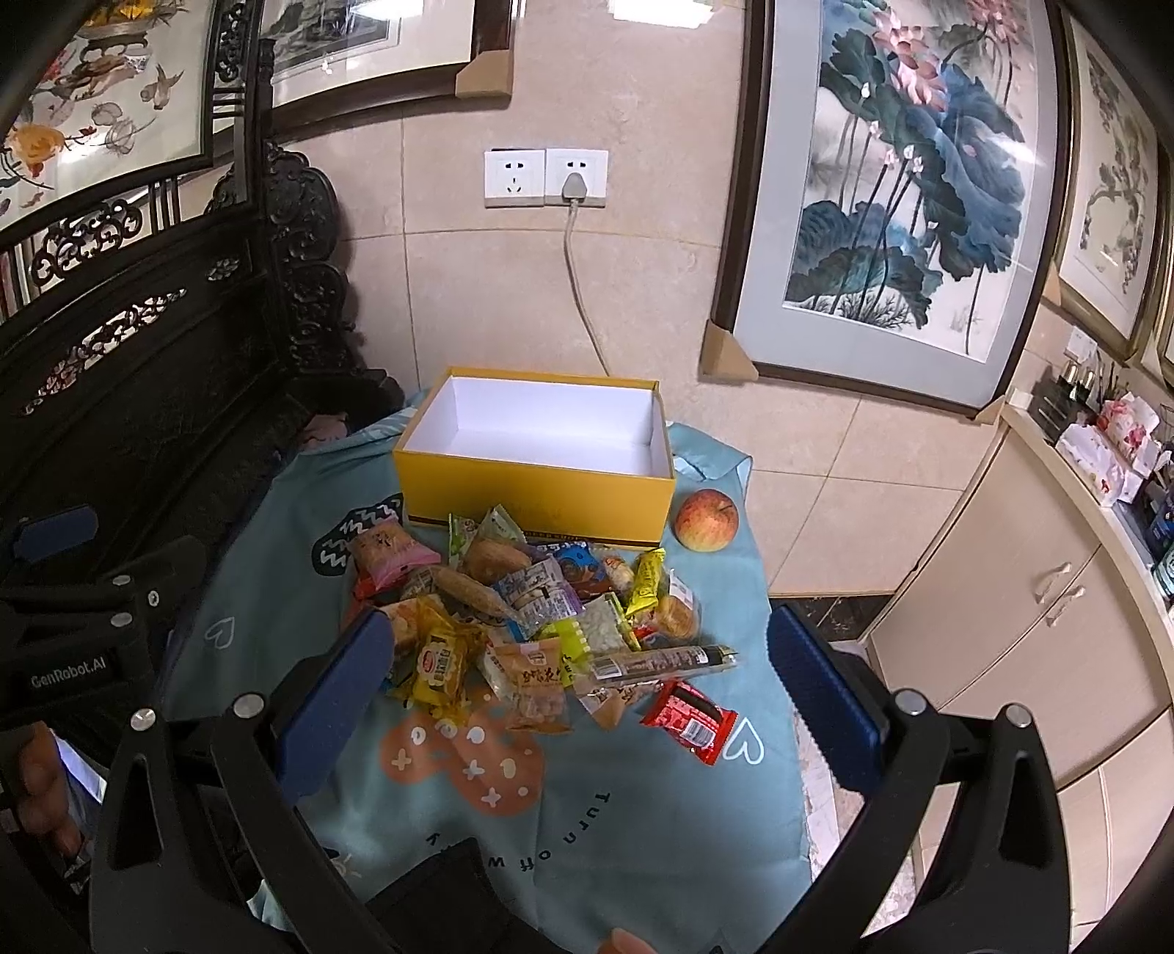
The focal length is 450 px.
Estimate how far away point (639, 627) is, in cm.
43.5
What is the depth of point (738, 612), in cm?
48.5
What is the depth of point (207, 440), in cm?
44.8
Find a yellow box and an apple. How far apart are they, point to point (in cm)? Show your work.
Yellow box: pixel (540, 478), depth: about 48.9 cm
Apple: pixel (705, 519), depth: about 51.8 cm
Offset across the image: about 19.7 cm
Depth offset = 51.8 - 48.9 = 2.9 cm
Distance = sqrt(offset across the image^2 + depth offset^2) = sqrt(19.7^2 + 2.9^2) = 19.9 cm
